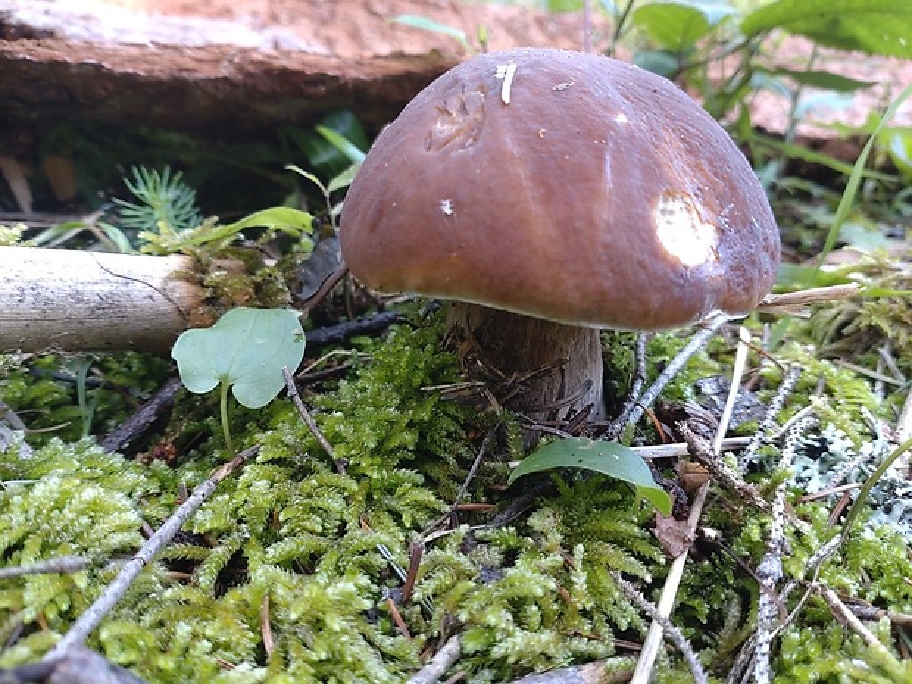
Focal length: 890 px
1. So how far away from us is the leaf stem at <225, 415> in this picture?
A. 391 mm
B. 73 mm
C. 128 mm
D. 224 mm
D
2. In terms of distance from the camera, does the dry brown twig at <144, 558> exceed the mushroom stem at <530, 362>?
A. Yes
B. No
B
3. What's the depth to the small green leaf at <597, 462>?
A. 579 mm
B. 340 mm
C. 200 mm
C
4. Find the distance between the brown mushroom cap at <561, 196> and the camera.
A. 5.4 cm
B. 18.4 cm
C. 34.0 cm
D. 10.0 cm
B
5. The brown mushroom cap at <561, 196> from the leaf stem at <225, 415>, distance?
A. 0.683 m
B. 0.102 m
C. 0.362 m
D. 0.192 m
B
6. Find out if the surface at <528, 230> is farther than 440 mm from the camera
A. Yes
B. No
B
